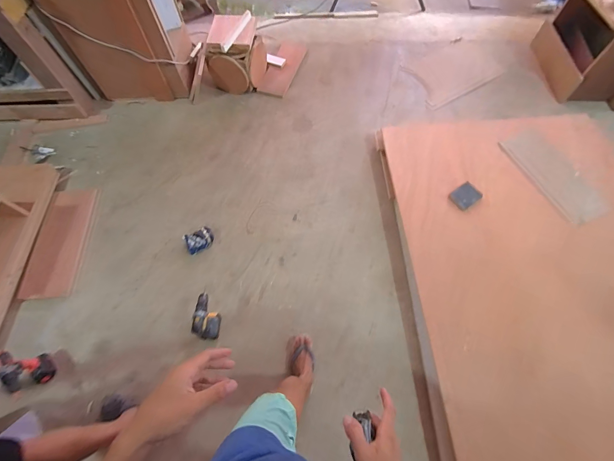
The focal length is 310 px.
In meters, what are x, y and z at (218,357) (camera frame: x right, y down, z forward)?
(-0.145, 0.206, 0.498)

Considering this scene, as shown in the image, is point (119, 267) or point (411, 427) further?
point (119, 267)

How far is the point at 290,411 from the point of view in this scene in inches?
30.33

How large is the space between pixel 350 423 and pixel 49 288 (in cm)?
175.4

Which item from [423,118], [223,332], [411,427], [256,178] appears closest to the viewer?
[411,427]

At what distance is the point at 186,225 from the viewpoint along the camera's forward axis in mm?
1668

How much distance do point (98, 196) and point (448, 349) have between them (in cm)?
199.5

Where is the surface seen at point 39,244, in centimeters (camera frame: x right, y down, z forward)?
(-143.1, 7.1, 163.4)

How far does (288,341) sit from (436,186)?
1081 mm

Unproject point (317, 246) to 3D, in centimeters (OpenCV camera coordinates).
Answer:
(5.6, 8.6, 163.1)

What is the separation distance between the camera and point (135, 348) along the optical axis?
145.8cm

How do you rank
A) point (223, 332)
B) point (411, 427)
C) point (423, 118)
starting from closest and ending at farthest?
point (411, 427) < point (223, 332) < point (423, 118)

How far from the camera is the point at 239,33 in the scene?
1.89 meters

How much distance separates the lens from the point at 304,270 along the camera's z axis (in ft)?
5.13

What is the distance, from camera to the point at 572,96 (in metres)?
2.08

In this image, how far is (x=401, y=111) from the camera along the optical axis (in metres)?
2.05

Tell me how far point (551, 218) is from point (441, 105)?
3.372 feet

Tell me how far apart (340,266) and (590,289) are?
44.50 inches

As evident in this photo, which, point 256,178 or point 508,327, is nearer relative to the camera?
point 508,327

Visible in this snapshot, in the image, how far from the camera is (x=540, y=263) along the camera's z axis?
151.6 centimetres

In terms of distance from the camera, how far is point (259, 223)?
1686mm

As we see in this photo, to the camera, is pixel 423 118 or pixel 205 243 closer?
pixel 205 243

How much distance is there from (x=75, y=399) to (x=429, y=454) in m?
1.54
